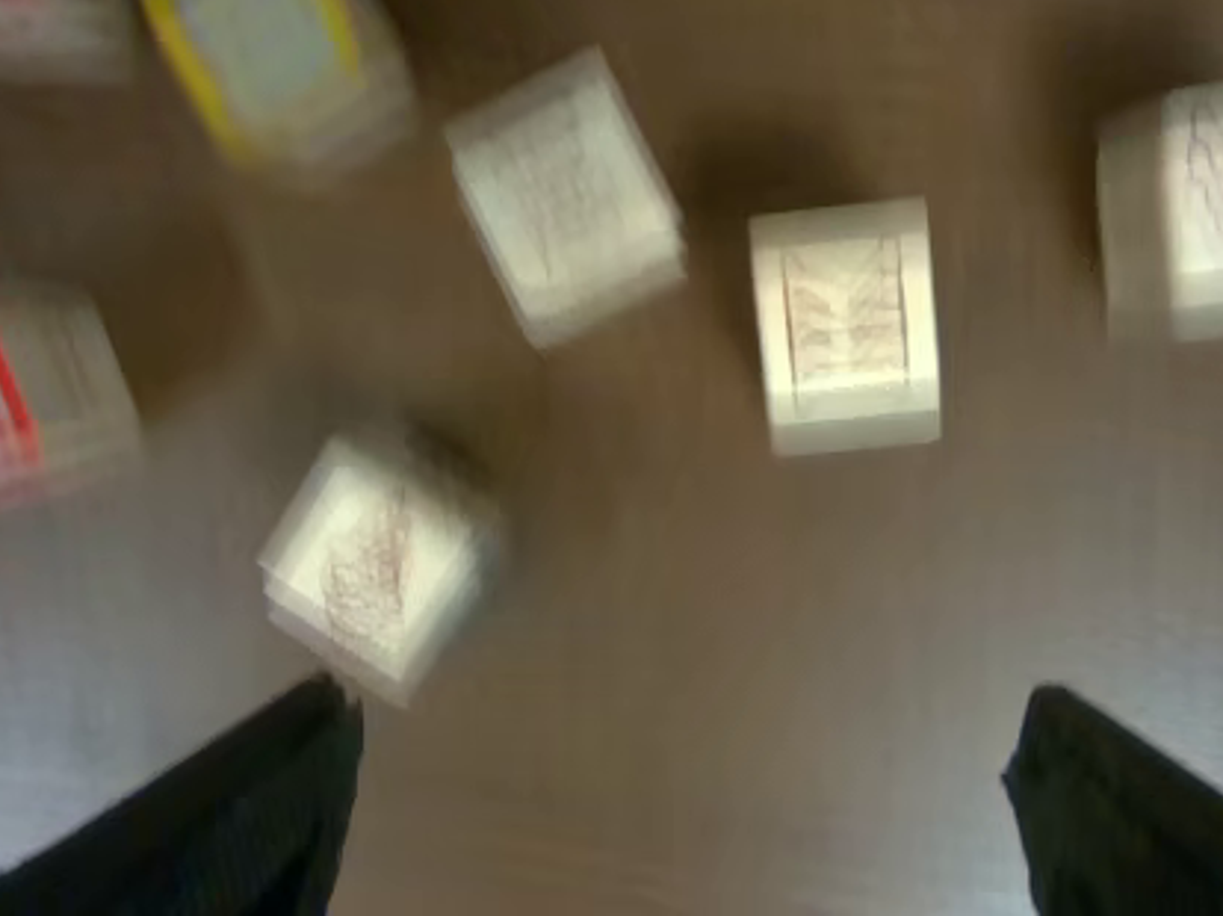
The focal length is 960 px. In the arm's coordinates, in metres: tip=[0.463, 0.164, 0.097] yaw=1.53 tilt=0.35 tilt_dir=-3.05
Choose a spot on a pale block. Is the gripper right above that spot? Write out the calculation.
Pale block: at (843, 255)
Spot straight below the gripper: (706, 507)
Gap right in the image ≈ 0.024 m
Gap up in the image ≈ 0.050 m
Image right, in the arm's axes = (cos(yaw), sin(yaw)) = (cos(1.53), sin(1.53)) = (0.041, 0.999)
Image up, in the arm's axes = (-sin(yaw), cos(yaw)) = (-0.999, 0.041)
Move = gap right * image right + gap up * image up = 0.024 * (0.041, 0.999) + 0.050 * (-0.999, 0.041) = (-0.049, 0.026) m
Goal = tip + move = (0.463, 0.164) + (-0.049, 0.026) = (0.414, 0.190) m
Length of the move = sqrt((-0.049)^2 + 0.026^2) = 0.055 m
Lined up (within 0.02 m)? 0.055 >= 0.02, so no
